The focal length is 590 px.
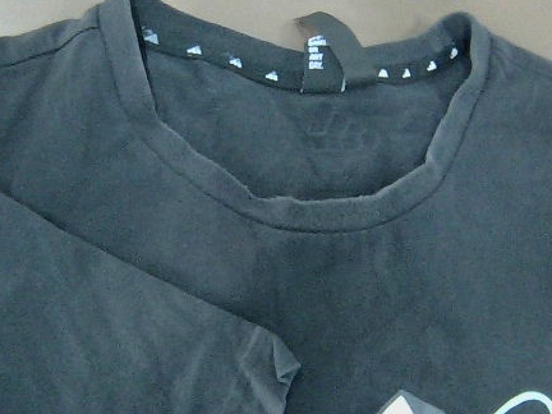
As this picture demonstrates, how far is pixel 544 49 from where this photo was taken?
375 millimetres

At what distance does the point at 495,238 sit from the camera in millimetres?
310

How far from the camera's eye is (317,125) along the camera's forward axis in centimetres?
29.9

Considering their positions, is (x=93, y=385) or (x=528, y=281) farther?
(x=528, y=281)

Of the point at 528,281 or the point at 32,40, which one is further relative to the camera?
the point at 528,281

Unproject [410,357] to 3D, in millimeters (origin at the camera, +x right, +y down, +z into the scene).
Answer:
(61, 68, 272)

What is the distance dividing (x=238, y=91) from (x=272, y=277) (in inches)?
3.63

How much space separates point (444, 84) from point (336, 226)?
111mm

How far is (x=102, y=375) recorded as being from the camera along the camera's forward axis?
21.7 centimetres

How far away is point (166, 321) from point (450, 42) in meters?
0.22

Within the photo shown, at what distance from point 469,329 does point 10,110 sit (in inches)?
9.01

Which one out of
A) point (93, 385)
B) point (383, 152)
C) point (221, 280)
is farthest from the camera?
point (383, 152)

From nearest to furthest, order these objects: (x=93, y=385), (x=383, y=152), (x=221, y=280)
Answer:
(x=93, y=385)
(x=221, y=280)
(x=383, y=152)

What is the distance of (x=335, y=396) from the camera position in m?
0.25

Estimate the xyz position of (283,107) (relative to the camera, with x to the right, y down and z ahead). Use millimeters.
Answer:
(3, -48, 295)

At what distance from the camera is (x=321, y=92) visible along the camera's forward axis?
30.5cm

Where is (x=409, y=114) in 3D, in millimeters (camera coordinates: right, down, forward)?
(69, -48, 319)

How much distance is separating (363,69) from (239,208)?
0.10 m

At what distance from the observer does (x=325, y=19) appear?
0.31 m

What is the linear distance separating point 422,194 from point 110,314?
0.532ft

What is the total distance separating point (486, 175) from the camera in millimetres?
320

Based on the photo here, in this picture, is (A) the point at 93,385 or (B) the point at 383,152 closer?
(A) the point at 93,385

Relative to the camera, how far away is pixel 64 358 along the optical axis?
214 mm
